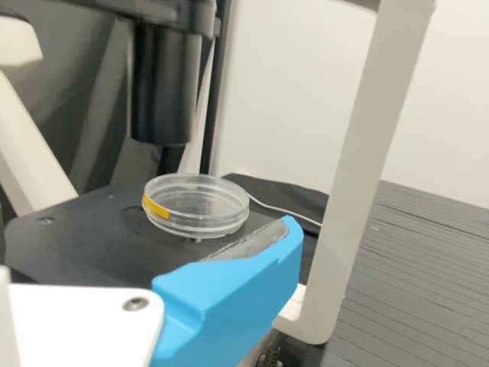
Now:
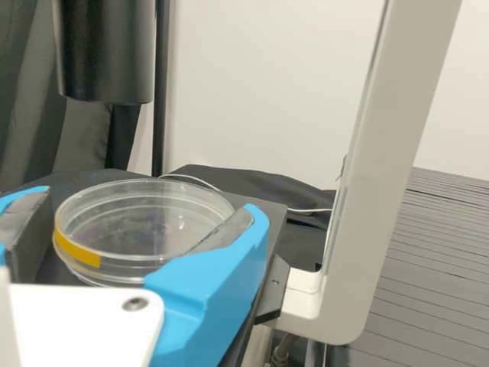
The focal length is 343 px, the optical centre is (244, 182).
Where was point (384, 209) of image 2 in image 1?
[334, 287]
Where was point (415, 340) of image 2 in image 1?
out of view
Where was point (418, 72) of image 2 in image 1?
[349, 193]
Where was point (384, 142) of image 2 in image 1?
[331, 237]
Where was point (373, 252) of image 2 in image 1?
[328, 321]
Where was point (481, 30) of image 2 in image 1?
out of view
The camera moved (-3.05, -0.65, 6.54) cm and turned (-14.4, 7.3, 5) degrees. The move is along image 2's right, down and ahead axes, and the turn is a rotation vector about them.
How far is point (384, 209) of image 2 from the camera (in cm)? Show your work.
In image 1: (334, 287)
Lens distortion: small
Without the rotation = (334, 287) rotated by (14.4, -7.3, -5) degrees = (290, 190)
Disparity in x = 290 - 384 = -94 px
Pixels from centre = 290 - 244 = 46 px
Depth = (focal length * move right - pixels from centre * move ahead) / disparity = (343 * (-3.05) - 46 * 6.54) / (-94) = (-1046.15 - 300.84) / (-94) = -1346.99 / (-94) = 14.3 cm
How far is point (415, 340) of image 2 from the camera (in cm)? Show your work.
In image 1: out of view, so can't triangulate
Depth: about 17.8 cm
